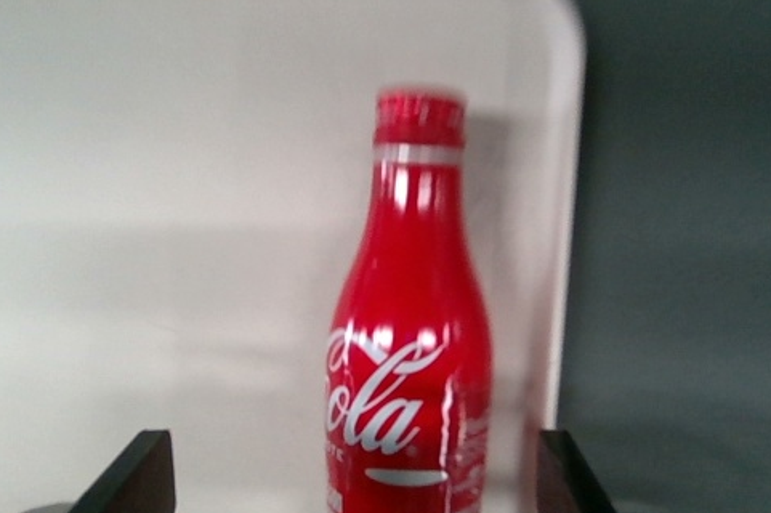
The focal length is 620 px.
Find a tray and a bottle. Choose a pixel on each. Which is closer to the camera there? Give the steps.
Tray: at (175, 68), depth: about 23.7 cm
Bottle: at (409, 334), depth: about 17.3 cm
Compare the depths: 17.3 < 23.7
Closer to the camera: bottle
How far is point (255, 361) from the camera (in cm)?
23.8
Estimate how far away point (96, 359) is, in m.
0.248
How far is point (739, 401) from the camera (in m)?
0.212
